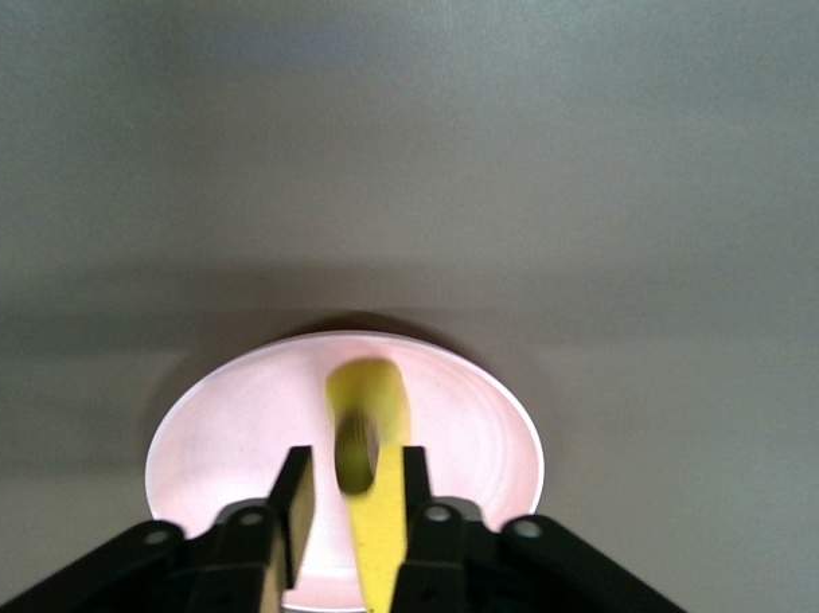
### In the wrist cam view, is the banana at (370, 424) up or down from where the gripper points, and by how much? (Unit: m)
Up 0.009 m.

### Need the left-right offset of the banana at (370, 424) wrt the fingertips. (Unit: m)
Right 0.003 m.

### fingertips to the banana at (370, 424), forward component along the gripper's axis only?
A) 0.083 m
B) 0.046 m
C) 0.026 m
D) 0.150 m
C

